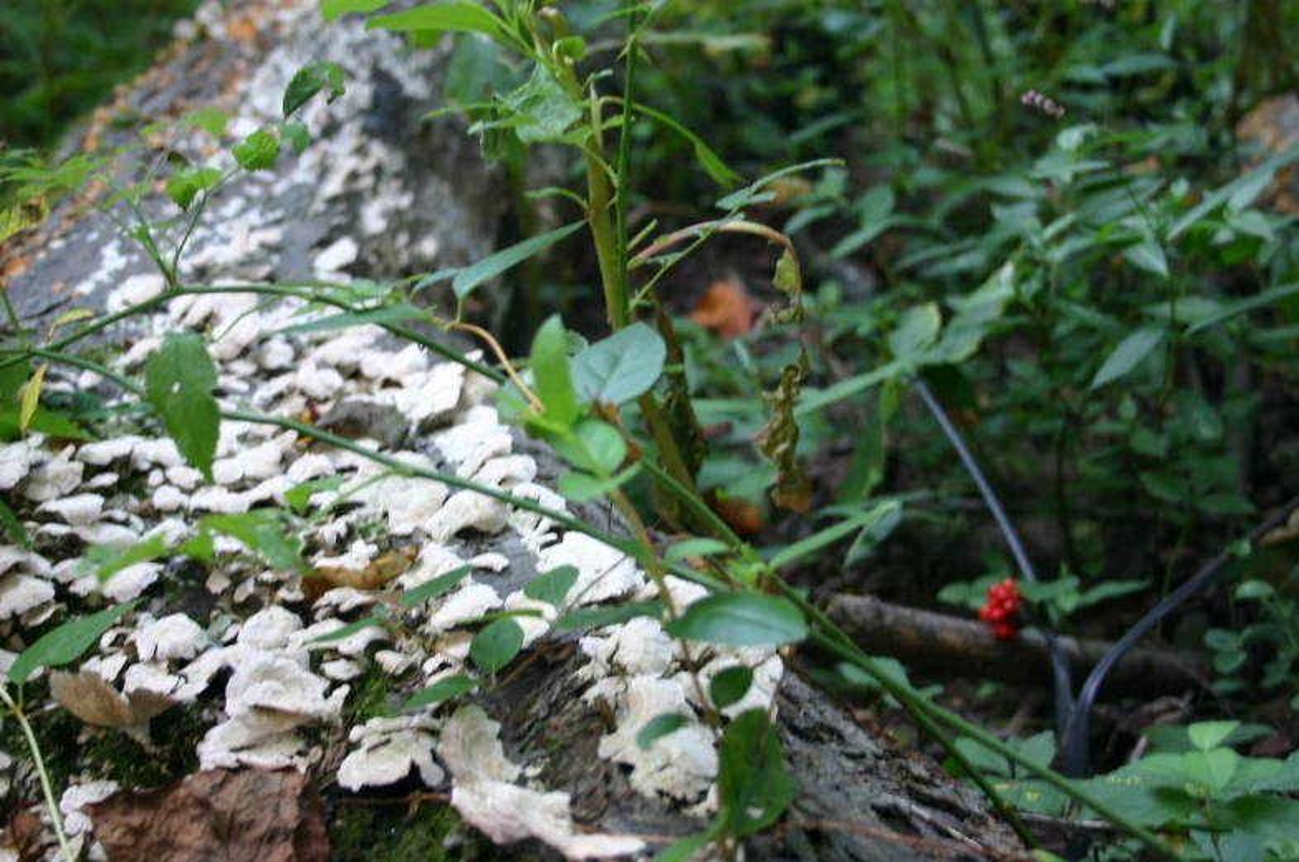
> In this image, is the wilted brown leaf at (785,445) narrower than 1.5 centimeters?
No
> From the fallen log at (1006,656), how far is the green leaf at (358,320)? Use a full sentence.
The distance from the fallen log at (1006,656) to the green leaf at (358,320) is 70.9 centimeters.
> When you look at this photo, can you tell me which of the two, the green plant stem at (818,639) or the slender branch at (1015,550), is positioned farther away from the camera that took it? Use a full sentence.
Of the green plant stem at (818,639) and the slender branch at (1015,550), the one with the larger depth is the slender branch.
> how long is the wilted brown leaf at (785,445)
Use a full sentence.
In real life, the wilted brown leaf at (785,445) is about 10.2 centimeters long.
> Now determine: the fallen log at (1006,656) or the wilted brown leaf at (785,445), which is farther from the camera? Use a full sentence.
As for the fallen log at (1006,656) and the wilted brown leaf at (785,445), the farther away is the fallen log.
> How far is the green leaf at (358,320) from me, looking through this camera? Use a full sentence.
The green leaf at (358,320) lies at roughly 87.1 centimeters from the camera.
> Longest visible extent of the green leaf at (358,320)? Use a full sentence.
Lengthwise, the green leaf at (358,320) comes in at around 9.2 centimeters.
